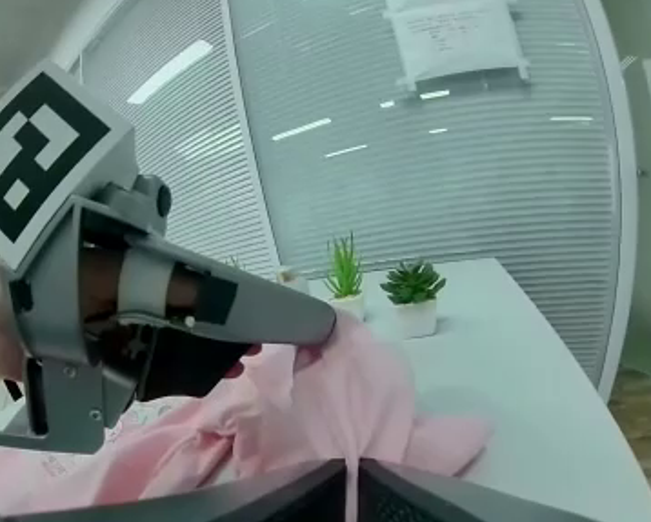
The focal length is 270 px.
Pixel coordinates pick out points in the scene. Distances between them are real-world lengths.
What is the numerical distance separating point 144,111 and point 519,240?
152.7cm

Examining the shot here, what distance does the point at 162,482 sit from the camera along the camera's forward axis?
138mm

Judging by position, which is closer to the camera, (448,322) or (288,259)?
(448,322)

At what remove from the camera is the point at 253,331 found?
0.120 m

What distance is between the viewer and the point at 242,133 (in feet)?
3.056

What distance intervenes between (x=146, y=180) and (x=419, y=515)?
0.617ft

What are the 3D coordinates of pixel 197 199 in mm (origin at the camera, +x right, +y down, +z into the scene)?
(-500, -255, 1072)

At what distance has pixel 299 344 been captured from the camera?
0.444 ft

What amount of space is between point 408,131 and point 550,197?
0.424 m

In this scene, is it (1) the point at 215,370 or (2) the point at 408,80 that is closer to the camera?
(1) the point at 215,370

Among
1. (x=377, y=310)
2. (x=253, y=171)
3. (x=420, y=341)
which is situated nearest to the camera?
(x=420, y=341)

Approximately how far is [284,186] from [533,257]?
0.788 meters

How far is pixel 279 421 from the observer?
0.435 ft

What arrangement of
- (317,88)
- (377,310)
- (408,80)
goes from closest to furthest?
1. (377,310)
2. (408,80)
3. (317,88)

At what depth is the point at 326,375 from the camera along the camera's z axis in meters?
0.135

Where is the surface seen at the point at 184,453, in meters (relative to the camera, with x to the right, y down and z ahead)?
(-0.112, 0.138, 0.165)

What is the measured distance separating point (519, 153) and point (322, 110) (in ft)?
1.860

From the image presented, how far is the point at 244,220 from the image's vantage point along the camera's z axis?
3.296 feet

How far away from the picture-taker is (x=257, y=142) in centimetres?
93.4

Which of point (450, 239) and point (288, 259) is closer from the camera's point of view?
point (450, 239)

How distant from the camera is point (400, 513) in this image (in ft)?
0.189

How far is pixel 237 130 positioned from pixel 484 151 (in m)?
0.782

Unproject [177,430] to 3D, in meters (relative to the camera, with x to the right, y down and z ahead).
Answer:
(-0.132, 0.137, 0.194)
